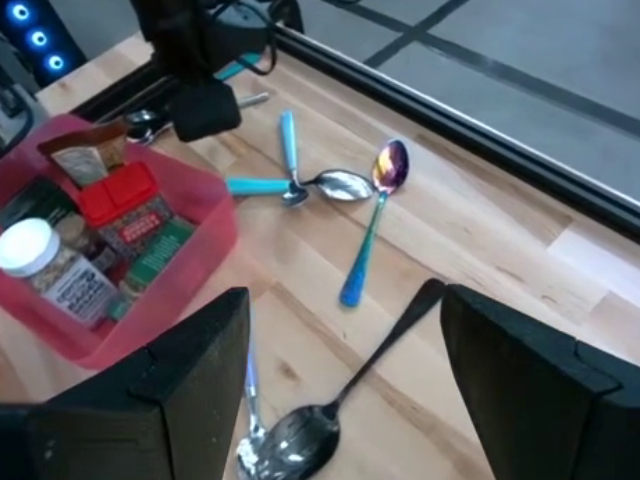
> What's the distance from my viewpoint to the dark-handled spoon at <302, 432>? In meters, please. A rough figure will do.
0.32 m
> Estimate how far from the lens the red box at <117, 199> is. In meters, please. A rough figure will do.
0.37 m
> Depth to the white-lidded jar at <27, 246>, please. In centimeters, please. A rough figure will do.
32 cm
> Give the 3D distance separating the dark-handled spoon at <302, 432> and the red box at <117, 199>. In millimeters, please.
236 mm
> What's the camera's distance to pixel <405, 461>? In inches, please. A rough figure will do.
12 in
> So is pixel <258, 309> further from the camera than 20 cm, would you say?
yes
